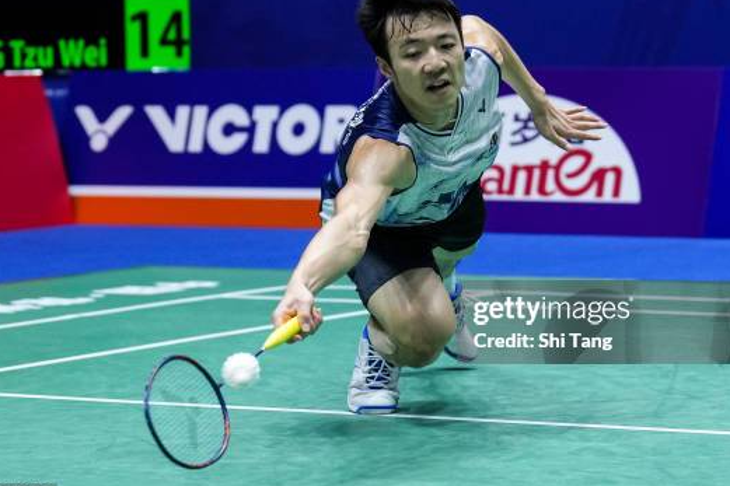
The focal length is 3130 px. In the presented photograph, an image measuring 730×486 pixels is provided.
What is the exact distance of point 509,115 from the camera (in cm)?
2155

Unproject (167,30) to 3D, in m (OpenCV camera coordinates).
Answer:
(-1.69, -1.82, 26.76)

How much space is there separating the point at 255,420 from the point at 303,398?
2.58ft

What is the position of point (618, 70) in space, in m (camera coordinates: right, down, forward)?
(1.72, -1.17, 21.28)

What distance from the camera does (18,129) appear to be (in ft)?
75.8

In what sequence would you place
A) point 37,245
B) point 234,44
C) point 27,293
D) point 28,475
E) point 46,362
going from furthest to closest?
point 234,44, point 37,245, point 27,293, point 46,362, point 28,475

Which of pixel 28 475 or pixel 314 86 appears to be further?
pixel 314 86

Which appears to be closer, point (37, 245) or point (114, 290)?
point (114, 290)

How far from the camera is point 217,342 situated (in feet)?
43.6

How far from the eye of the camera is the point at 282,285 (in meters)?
17.0

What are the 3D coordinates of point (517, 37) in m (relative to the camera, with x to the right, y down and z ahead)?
(1.36, -1.83, 27.78)

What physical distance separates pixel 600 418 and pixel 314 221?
12.9 m

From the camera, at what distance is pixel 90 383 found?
37.8 feet

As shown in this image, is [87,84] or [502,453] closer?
[502,453]

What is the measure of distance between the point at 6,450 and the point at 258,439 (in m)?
0.78

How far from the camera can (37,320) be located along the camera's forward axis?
581 inches

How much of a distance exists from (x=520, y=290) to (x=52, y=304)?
2.39 metres

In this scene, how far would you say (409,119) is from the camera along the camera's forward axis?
31.9ft

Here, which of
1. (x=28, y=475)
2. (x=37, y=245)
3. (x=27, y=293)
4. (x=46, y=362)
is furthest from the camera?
(x=37, y=245)

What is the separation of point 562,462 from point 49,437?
1737 mm

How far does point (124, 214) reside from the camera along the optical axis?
24118 mm

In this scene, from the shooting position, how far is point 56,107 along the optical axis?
2424cm

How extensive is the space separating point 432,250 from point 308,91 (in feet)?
38.5
